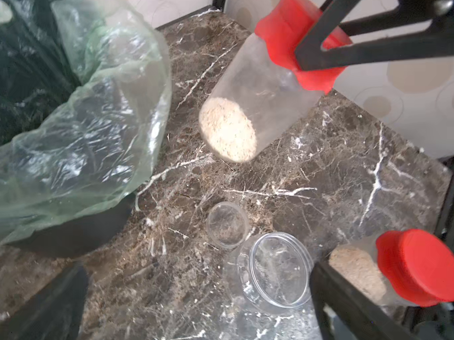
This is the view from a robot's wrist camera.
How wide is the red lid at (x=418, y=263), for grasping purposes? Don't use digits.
Seventy-one millimetres.
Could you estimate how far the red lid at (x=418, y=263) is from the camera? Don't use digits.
Two hundred thirty-one millimetres.
